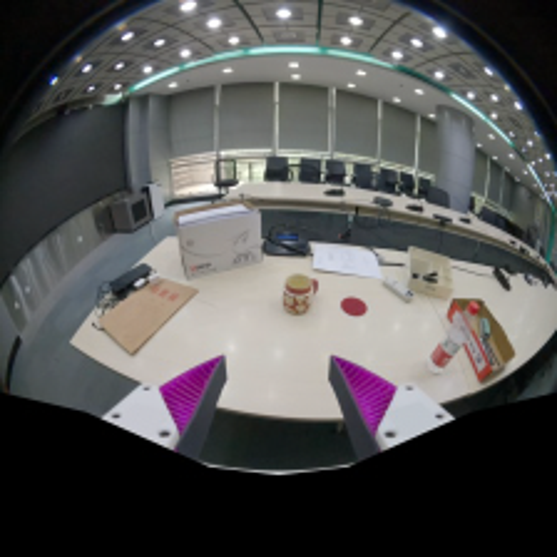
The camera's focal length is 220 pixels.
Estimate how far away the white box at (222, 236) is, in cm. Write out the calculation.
Real size ≈ 29.5 cm
Endpoints: (180, 245), (259, 230)
Apparent size = √((259 − 180)² + (245 − 230)²) = 80 px
Depth = focal length × real size ÷ apparent size = 220 × 29.5 ÷ 80 = 81.1 cm
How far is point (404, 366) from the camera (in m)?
0.472
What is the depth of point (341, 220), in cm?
355.3
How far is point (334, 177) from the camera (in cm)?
474.3
